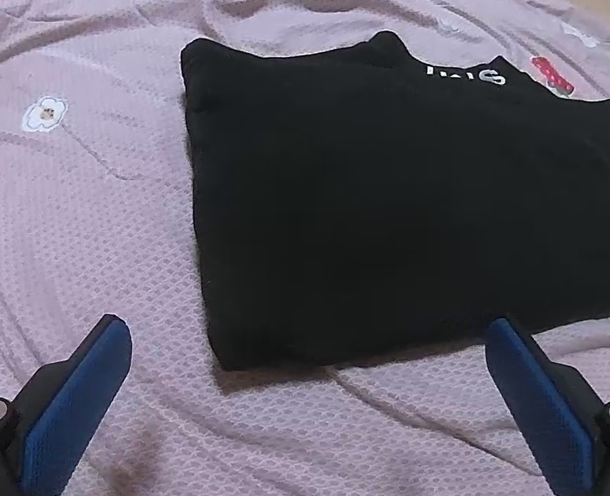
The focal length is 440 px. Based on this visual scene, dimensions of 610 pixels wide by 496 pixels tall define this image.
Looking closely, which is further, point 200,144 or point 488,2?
point 488,2

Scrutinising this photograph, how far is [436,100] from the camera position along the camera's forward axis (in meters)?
0.308

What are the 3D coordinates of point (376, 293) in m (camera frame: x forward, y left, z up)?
(0.206, -0.034, -0.022)

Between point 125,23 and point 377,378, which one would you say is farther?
point 125,23

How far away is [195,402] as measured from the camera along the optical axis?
17.1cm

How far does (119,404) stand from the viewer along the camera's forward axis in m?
0.159

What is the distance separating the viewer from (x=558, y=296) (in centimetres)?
23.3

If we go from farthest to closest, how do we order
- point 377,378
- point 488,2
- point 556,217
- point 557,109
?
1. point 488,2
2. point 557,109
3. point 556,217
4. point 377,378

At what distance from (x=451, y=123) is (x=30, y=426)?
0.306 m

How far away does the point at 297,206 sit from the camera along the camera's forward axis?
220mm

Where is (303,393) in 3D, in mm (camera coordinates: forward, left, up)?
(183, 1, -63)

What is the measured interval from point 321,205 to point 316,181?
0.061 feet

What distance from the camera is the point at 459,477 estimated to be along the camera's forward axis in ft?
0.572

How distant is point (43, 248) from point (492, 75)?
38.1 centimetres

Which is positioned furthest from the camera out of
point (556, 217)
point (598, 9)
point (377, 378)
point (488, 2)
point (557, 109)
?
point (598, 9)

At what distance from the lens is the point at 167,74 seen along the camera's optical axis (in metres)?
0.284

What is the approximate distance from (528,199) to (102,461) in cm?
28.2

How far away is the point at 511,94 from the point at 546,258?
6.87 inches

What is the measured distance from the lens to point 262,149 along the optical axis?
0.242m

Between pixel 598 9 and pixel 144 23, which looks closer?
pixel 144 23

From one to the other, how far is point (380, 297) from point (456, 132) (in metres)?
0.153

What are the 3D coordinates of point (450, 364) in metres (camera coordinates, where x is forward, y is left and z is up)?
(0.201, -0.070, -0.058)

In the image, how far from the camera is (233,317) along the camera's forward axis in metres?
0.165
